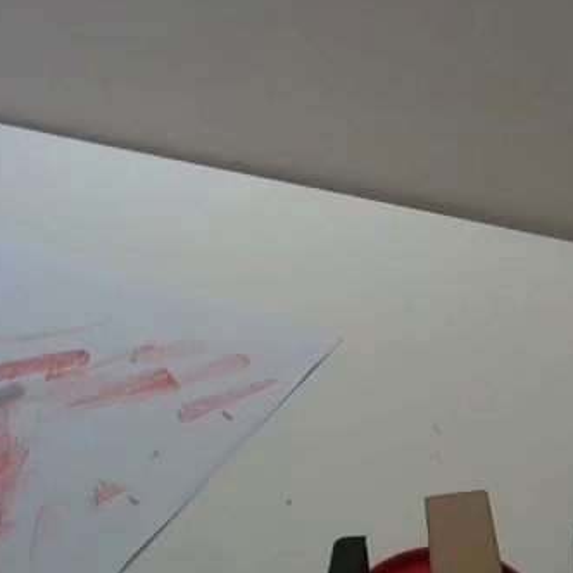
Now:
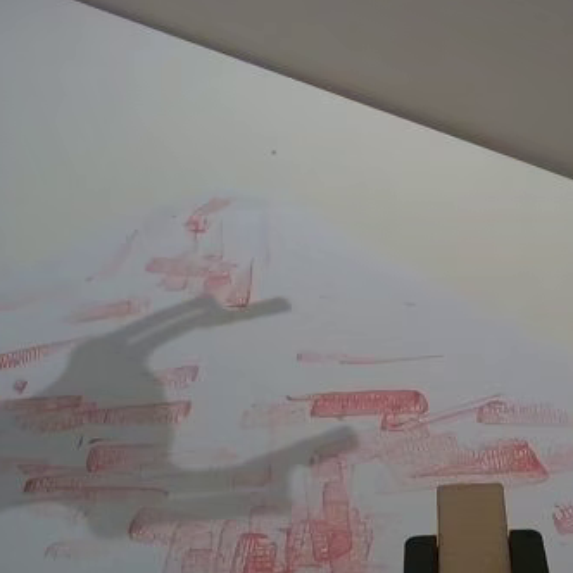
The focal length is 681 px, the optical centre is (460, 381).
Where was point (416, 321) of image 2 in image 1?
[89, 299]
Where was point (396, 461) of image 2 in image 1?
[54, 400]
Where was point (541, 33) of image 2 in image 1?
[191, 54]
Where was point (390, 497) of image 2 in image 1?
[46, 425]
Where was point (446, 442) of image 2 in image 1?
[99, 380]
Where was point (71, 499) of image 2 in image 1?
out of view
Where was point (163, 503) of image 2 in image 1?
out of view
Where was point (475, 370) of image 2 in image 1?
[133, 326]
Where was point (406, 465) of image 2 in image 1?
[63, 401]
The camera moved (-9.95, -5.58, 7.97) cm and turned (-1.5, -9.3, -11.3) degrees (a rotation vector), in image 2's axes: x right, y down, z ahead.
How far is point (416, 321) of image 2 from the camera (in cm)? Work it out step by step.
In image 1: (89, 299)
Lens distortion: small
With the camera's turn undone = (89, 299) rotated by (1.5, 9.3, 11.3) degrees = (243, 231)
Shift in x = 243 - 416 = -173 px
Pixels from centre = 243 - 460 = -217 px
Depth = (focal length * move right - pixels from centre * move ahead) / shift = (681 * (-9.95) - (-217) * 7.97) / (-173) = (-6775.95 - (-1729.49)) / (-173) = -5046.46 / (-173) = 29.2 cm
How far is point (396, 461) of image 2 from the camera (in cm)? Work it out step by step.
In image 1: (54, 400)
Lens distortion: small
With the camera's turn undone = (54, 400) rotated by (1.5, 9.3, 11.3) degrees = (196, 318)
Shift in x = 196 - 396 = -200 px
Pixels from centre = 196 - 460 = -264 px
Depth = (focal length * move right - pixels from centre * move ahead) / shift = (681 * (-9.95) - (-264) * 7.97) / (-200) = (-6775.95 - (-2104.08)) / (-200) = -4671.87 / (-200) = 23.4 cm
